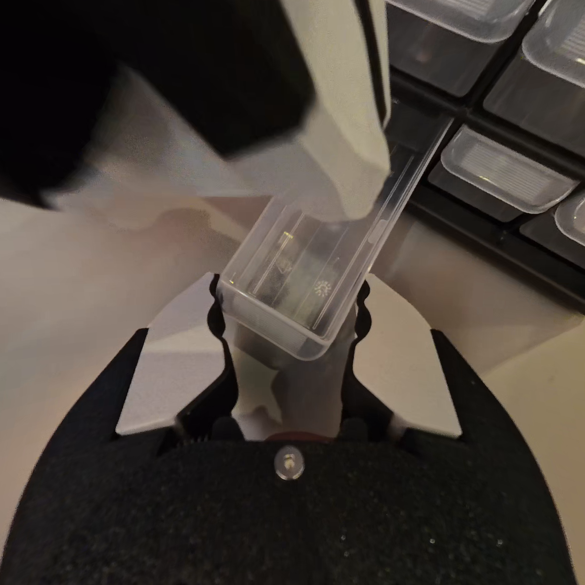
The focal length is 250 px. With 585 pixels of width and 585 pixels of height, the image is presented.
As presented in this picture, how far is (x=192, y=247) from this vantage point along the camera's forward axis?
6.58 inches

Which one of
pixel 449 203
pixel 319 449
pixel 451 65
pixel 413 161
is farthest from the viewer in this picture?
pixel 449 203

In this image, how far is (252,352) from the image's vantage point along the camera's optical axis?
0.492 ft

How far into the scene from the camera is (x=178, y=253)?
166 millimetres

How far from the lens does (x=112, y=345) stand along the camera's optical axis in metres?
0.152

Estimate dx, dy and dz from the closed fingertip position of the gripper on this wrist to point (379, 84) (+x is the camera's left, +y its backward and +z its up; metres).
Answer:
(-0.020, 0.088, 0.037)

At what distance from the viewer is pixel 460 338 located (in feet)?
0.491

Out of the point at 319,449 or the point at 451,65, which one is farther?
the point at 451,65

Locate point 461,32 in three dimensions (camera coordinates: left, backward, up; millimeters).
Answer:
(-57, -83, 88)

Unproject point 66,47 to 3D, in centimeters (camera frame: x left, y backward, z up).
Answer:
(3.0, -3.2, 3.2)

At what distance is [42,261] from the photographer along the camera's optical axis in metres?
0.166

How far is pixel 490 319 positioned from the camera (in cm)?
15.2

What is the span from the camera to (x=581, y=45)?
7.2cm

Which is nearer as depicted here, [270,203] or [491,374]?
[270,203]

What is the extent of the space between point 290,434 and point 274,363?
40 millimetres

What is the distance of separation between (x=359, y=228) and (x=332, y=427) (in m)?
0.121

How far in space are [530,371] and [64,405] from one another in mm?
275

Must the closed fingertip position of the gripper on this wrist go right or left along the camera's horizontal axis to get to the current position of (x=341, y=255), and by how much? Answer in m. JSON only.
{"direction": "right", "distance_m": 0.032}

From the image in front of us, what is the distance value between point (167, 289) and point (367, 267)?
12.6 cm

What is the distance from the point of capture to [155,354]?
77 mm

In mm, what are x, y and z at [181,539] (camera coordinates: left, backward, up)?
(18, -40, -40)

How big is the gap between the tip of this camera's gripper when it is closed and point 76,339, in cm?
14.0

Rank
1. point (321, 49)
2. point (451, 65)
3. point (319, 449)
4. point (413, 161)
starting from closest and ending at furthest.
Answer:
point (321, 49), point (319, 449), point (451, 65), point (413, 161)

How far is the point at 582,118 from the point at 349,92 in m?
0.119

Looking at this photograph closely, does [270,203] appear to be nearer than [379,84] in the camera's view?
No

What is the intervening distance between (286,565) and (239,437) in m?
0.024

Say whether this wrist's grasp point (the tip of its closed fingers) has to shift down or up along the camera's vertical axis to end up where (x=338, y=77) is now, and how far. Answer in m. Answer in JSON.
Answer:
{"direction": "up", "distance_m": 0.017}
